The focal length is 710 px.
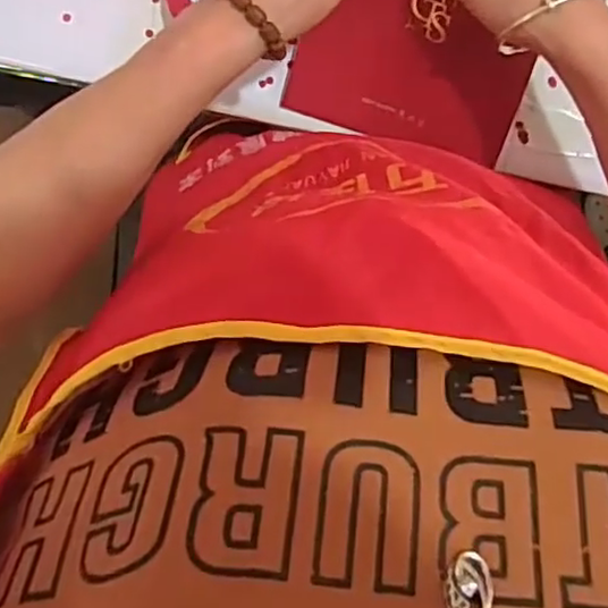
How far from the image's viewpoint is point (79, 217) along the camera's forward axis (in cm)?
31.9

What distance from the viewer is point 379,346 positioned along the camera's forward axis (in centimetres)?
19.1

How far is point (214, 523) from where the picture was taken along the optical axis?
166 millimetres

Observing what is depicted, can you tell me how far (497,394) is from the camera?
0.186m

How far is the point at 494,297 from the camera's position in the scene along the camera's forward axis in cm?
21.4

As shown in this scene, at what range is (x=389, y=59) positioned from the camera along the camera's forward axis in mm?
405

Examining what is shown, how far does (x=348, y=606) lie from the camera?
0.164 m

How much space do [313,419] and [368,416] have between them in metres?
0.013

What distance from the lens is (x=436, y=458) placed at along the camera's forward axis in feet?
0.579

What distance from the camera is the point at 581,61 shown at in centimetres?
29.6

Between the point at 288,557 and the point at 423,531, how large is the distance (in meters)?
0.031

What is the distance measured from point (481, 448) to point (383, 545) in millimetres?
32

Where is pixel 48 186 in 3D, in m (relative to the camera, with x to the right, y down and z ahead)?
(-0.106, -0.052, 0.303)

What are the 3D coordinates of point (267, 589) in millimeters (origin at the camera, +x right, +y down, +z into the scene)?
(-7, 56, 162)

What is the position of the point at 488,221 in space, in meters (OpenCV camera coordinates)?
(0.077, -0.035, 0.288)
